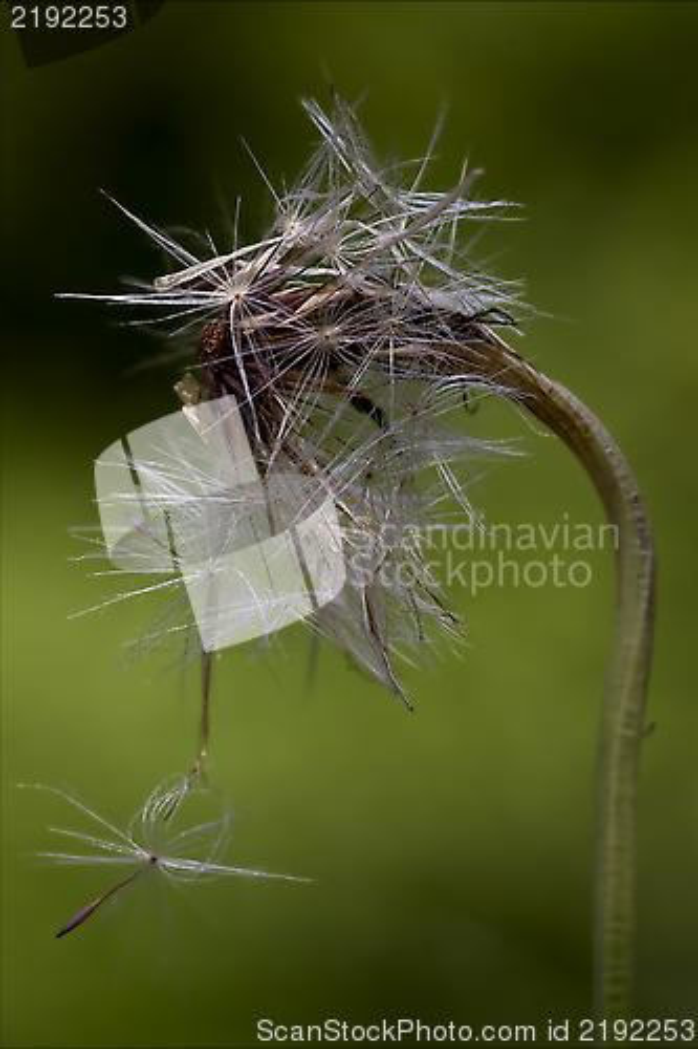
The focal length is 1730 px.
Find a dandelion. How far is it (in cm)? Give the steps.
Position in the image: (384, 433)
Edges: (309, 105), (629, 999)
Size in the image = sqrt((629 - 309)^2 + (999 - 105)^2) = 950 px
Actual size: about 5.2 cm
Distance = focal length * actual size / size in the image = 1730 * 5.2 / 950 = 9.5 cm
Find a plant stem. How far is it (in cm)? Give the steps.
Position in the image: (619, 670)
Edges: (562, 387), (625, 1016)
Size in the image = sqrt((625 - 562)^2 + (1016 - 387)^2) = 632 px
Actual size: about 3.3 cm
Distance = focal length * actual size / size in the image = 1730 * 3.3 / 632 = 9.0 cm
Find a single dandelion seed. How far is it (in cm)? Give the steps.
Position in the image: (149, 844)
Edges: (38, 852), (309, 880)
Size in the image = sqrt((309 - 38)^2 + (880 - 852)^2) = 272 px
Actual size: about 1.6 cm
Distance = focal length * actual size / size in the image = 1730 * 1.6 / 272 = 10.2 cm
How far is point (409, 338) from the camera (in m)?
0.094
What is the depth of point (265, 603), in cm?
9.9
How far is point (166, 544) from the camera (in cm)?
10.1
